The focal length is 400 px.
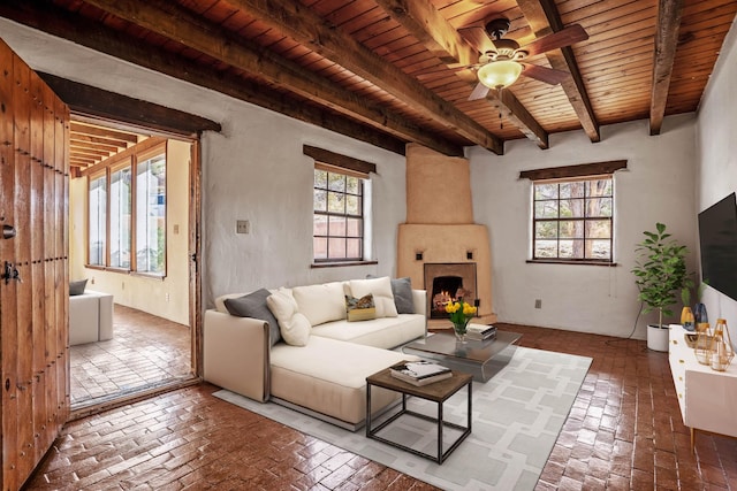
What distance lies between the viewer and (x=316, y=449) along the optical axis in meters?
2.37

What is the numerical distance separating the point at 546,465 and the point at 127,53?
155 inches

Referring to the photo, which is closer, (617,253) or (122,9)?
(122,9)

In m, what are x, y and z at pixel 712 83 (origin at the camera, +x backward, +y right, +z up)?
(-3.72, 3.19, 1.51)

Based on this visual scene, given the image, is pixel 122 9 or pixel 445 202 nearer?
pixel 122 9

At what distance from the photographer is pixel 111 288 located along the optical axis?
7.26 m

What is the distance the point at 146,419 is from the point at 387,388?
1707mm

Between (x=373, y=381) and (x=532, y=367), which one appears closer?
(x=373, y=381)

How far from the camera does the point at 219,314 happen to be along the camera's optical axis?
3.35m

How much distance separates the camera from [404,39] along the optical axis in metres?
3.06

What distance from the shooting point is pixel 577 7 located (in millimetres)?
2629

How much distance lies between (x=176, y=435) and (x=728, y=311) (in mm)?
4153

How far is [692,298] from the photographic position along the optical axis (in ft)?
15.7

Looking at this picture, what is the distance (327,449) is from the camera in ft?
7.77

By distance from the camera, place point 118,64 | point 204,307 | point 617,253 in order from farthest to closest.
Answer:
point 617,253 > point 204,307 > point 118,64

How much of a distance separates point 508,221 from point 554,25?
3.77 metres

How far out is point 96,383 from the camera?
3338 millimetres

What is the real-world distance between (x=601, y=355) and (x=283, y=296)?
11.4 ft

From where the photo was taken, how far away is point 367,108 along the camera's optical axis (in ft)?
14.4

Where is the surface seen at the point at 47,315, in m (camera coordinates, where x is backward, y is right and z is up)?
(-2.32, -1.85, -0.41)

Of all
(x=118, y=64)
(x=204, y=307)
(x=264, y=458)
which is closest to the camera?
(x=264, y=458)

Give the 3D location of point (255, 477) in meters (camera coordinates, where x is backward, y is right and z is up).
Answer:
(-2.08, -0.59, -1.21)

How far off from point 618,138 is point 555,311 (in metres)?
2.47
